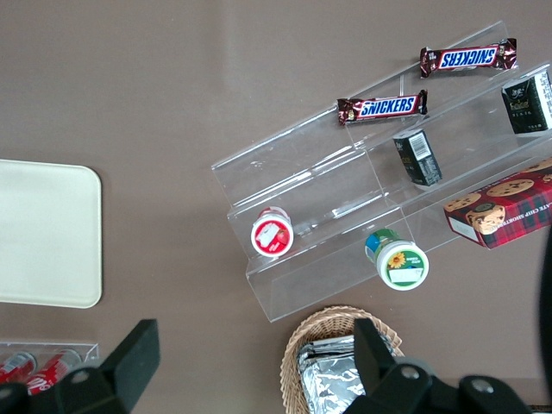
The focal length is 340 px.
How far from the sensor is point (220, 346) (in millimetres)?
631

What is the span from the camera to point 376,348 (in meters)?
0.114

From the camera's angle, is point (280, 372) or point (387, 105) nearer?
point (387, 105)

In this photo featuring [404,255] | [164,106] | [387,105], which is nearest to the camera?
[404,255]

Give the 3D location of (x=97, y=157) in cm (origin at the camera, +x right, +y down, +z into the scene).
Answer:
(-30.9, -7.9, 57.6)

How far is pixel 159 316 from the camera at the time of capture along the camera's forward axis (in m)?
0.623

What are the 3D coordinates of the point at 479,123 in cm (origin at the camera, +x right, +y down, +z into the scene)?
(32.1, -13.0, 55.6)

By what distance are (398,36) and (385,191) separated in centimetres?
24.3

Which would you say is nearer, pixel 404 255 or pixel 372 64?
pixel 404 255

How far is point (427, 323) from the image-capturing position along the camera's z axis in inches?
24.45

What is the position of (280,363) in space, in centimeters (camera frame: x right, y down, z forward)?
(-0.1, 29.2, 63.1)

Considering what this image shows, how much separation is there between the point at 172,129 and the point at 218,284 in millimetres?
279

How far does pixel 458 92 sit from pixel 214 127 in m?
0.394

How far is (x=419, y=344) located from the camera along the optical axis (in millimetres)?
630

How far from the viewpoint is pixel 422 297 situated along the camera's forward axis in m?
0.612

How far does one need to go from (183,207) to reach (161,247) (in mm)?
84

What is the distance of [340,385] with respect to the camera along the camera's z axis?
532mm

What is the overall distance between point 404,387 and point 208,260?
539mm

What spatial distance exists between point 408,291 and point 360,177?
0.224 meters

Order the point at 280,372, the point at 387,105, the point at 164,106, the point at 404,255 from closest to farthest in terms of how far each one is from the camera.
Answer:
the point at 404,255 < the point at 387,105 < the point at 164,106 < the point at 280,372

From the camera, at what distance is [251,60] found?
546mm

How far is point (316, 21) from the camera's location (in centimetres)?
53.5
